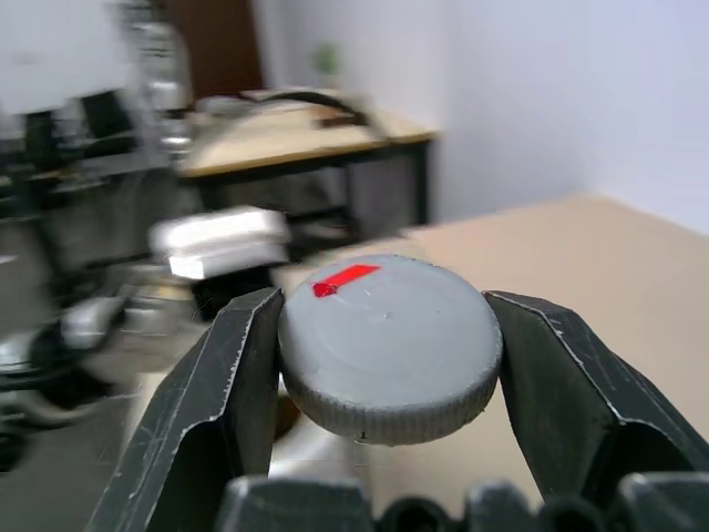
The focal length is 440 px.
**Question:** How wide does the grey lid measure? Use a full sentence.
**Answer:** The grey lid has a width of 0.044 m.

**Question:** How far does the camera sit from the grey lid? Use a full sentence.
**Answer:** Seen from the camera, the grey lid lies at a depth of 0.086 m.

